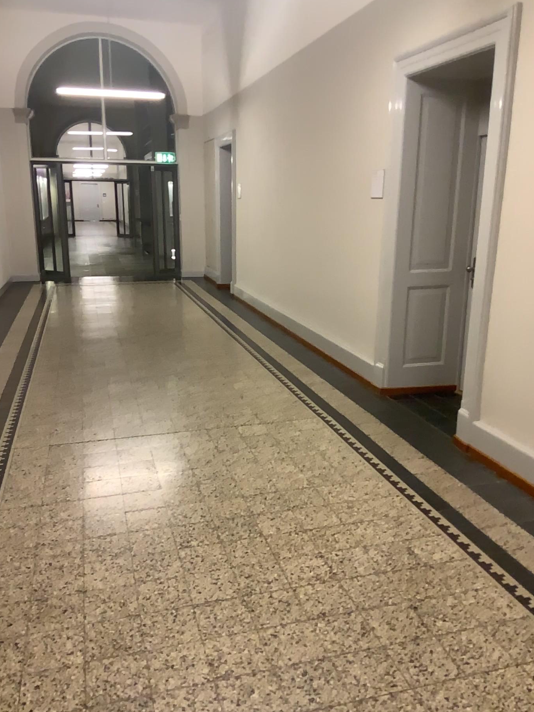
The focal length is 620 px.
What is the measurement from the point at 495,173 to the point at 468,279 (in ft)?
5.02

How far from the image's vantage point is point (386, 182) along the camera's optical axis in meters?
4.63

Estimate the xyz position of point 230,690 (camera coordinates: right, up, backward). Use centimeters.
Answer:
(-12, -106, -199)

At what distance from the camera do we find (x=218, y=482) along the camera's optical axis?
3410 mm

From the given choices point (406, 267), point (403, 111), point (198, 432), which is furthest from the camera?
point (406, 267)

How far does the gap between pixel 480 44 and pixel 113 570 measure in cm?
341

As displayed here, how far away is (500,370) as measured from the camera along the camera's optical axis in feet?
11.7

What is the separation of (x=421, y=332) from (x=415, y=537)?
2347 mm

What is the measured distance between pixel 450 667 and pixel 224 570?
0.96 m

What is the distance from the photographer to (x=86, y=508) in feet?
10.2

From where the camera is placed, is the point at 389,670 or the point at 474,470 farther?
the point at 474,470

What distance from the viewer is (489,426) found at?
3.66m

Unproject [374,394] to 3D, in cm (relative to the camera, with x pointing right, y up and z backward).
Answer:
(85, -30, -495)

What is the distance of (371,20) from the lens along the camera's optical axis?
190 inches

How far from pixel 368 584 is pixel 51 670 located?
3.98ft

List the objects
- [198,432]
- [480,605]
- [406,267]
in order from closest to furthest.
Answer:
[480,605] < [198,432] < [406,267]

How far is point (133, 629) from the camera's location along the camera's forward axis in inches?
88.6

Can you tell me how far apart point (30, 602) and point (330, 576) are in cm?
118

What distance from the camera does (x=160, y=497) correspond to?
323 centimetres

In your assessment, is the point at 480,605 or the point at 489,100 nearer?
the point at 480,605

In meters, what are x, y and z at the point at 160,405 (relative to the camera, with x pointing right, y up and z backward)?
(-0.79, -0.37, -4.59)

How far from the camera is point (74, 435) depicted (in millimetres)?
4021

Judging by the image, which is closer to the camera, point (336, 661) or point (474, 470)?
point (336, 661)
